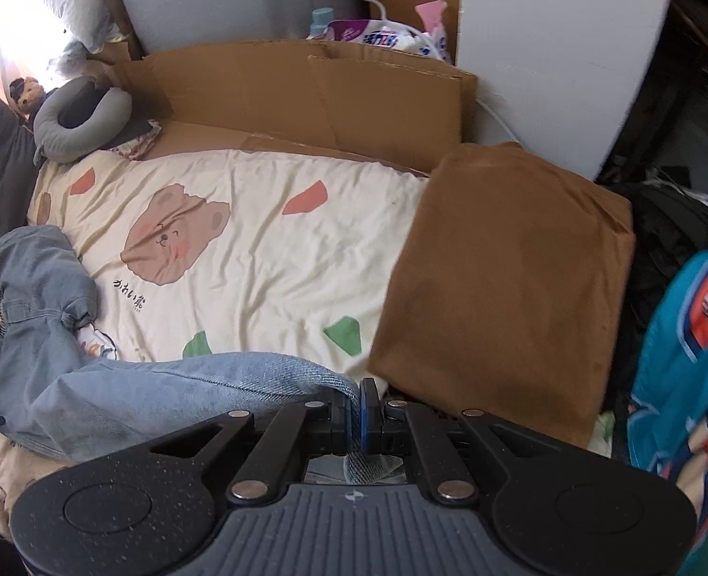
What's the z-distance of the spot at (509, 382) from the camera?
~30.9 cm

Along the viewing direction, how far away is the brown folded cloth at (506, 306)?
~32.1 cm

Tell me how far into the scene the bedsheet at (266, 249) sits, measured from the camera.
~50.7 cm

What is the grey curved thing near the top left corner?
It looks like a grey U-shaped neck pillow.

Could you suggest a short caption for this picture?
Gripper holding denim over a bed

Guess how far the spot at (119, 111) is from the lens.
~62.3 cm

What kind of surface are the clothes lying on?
A bed with a printed sheet

